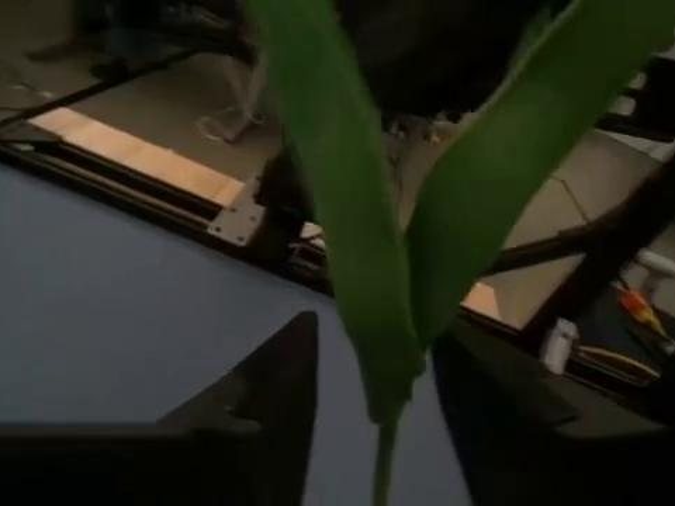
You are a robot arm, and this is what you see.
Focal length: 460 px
Q: what's the real distance the spot at pixel <10, 269> to the spot at pixel <40, 141>
Measure in meters.
A: 0.241
Q: Can you tell if the spot at pixel <40, 141> is more than 1 m away from the camera?
A: no
Q: The spot at pixel <490, 228> is how far from the camera? Measure in meters.
A: 0.082
Q: Distance of the spot at pixel <298, 378> from the lens? Measure in meters.
A: 0.077
